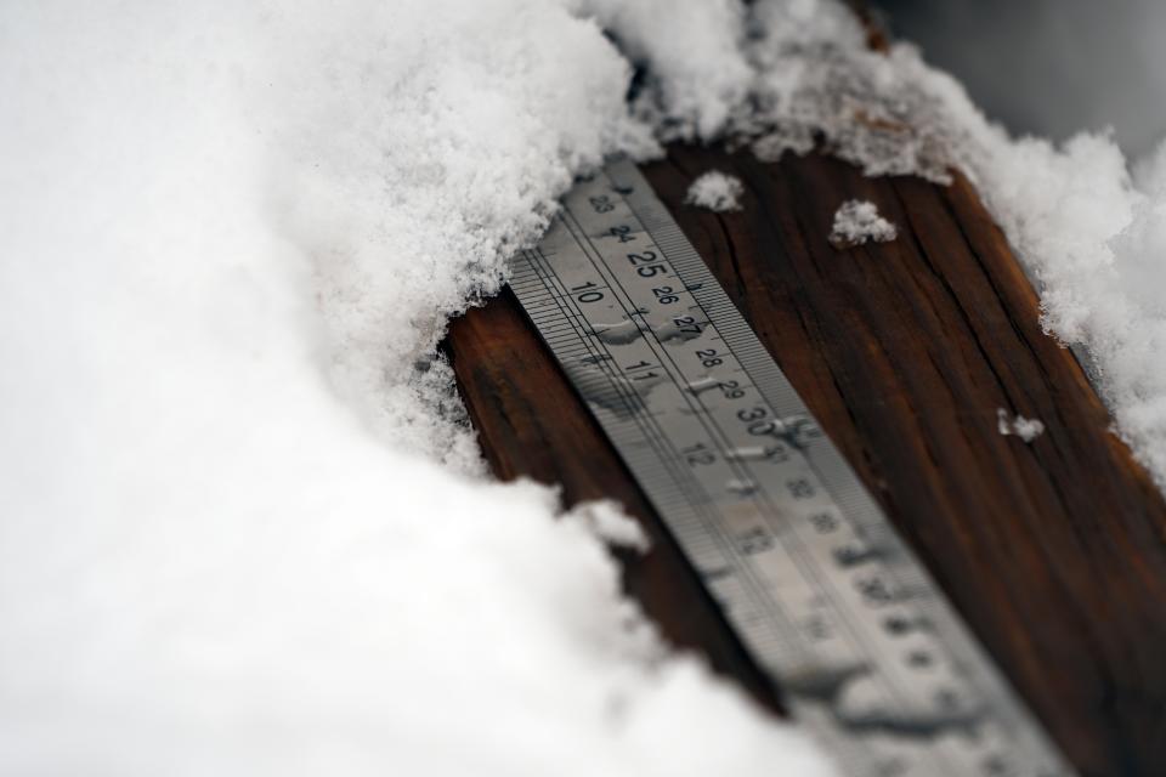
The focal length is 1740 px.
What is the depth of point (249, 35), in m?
0.34
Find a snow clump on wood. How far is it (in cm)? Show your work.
Pixel: (860, 225)
Edges: (833, 225), (894, 226)
Size in the image = sqrt((894 - 833)^2 + (226 - 225)^2) = 61 px
Physical size: about 1.3 cm
Distance from the camera = focal length * physical size / size in the image = 1740 * 1.3 / 61 = 37.1 cm
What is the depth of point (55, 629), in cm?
28.3
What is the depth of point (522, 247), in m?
0.34
